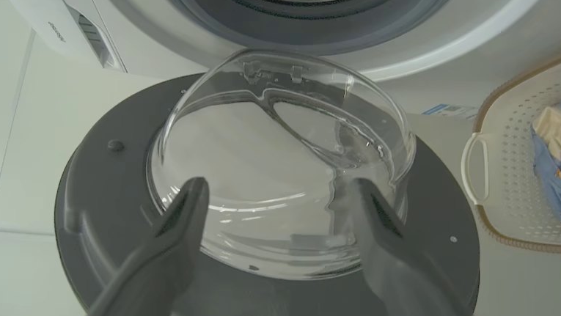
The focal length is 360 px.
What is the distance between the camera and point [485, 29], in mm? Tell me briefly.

About 420 mm.

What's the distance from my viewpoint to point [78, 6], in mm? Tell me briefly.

The camera is 418 mm from point [78, 6].

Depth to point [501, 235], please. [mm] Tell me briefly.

Its depth is about 475 mm.

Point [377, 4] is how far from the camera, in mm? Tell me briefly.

It's 479 mm away.

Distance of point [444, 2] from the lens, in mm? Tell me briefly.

Depth: 398 mm.

